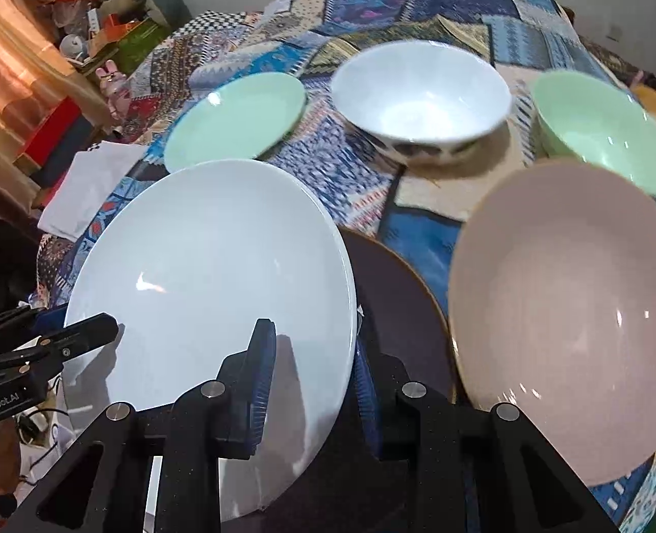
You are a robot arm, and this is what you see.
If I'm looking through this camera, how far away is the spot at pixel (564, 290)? 14.4 centimeters
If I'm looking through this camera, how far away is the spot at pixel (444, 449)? 5.7 centimeters
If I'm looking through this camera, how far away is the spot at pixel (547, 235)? 14.2 centimeters
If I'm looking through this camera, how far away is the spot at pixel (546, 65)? 27.0 centimeters
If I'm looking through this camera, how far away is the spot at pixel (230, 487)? 9.8 centimeters
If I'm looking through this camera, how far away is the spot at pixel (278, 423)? 10.6 centimeters
